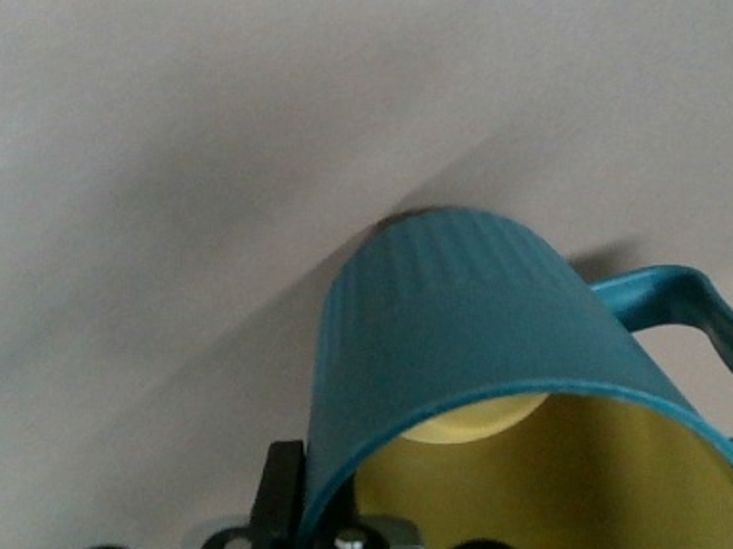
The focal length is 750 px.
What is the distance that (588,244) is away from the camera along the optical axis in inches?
8.90

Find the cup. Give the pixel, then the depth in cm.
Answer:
[515, 377], 12.4 cm

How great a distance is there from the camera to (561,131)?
209mm

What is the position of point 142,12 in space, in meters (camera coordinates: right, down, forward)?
(-0.057, -0.067, 0.183)

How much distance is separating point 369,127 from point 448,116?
0.073 feet

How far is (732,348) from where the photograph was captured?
7.06 inches

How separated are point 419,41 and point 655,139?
7.6cm

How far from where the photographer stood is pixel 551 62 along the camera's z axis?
20.0 centimetres

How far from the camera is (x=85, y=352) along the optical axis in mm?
225

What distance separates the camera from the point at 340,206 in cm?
21.2

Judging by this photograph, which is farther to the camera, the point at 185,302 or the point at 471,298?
the point at 185,302

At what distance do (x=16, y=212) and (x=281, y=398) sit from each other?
0.317ft

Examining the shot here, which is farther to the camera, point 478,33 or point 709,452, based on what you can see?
point 478,33

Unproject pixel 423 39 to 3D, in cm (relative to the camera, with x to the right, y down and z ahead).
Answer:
(1.5, -6.3, 19.3)

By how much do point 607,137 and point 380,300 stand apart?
0.295ft

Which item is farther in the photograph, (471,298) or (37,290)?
(37,290)

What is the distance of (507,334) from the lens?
138 millimetres

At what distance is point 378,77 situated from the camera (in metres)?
0.197
